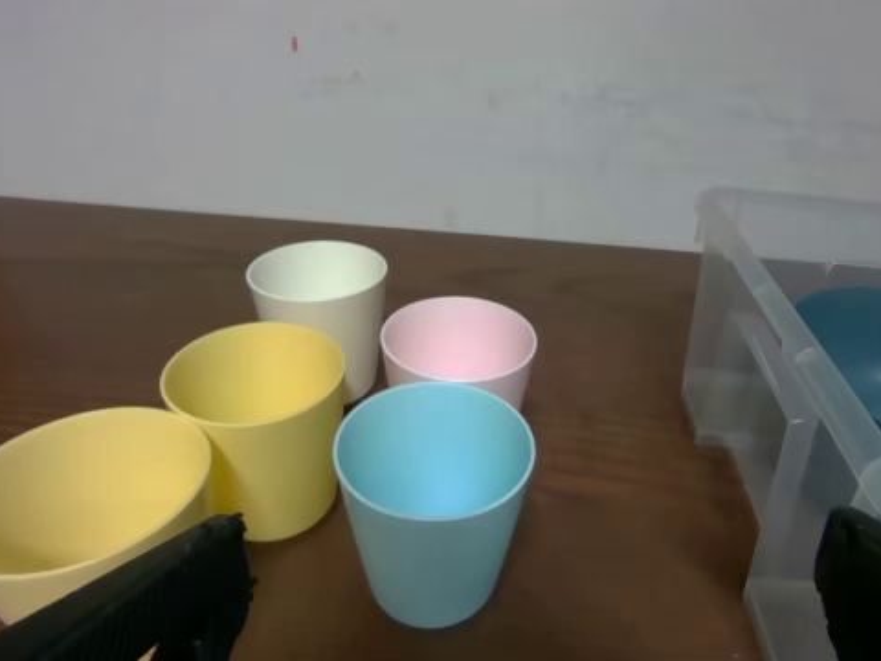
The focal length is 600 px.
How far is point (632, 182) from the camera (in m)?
0.570
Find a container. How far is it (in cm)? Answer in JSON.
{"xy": [797, 246], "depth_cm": 36.8}
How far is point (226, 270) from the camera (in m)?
0.506
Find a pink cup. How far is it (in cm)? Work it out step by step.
Location: (454, 338)
Edges: (383, 332), (531, 358)
Apparent size = √((531 − 383)² + (358 − 332)²) = 150 px
Actual size ≈ 8.5 cm
Depth = focal length × actual size / apparent size = 600 × 8.5 / 150 = 34.0 cm
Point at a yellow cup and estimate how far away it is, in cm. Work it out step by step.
Location: (250, 382)
Edges: (229, 327), (322, 517)
Apparent size = √((322 − 229)² + (517 − 327)²) = 212 px
Actual size ≈ 10.7 cm
Depth = focal length × actual size / apparent size = 600 × 10.7 / 212 = 30.3 cm
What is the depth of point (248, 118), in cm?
55.0
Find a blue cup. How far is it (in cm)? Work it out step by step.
Location: (434, 443)
Edges: (387, 612), (454, 385)
Apparent size = √((454 − 387)² + (612 − 385)²) = 237 px
Actual size ≈ 10.0 cm
Depth = focal length × actual size / apparent size = 600 × 10.0 / 237 = 25.3 cm
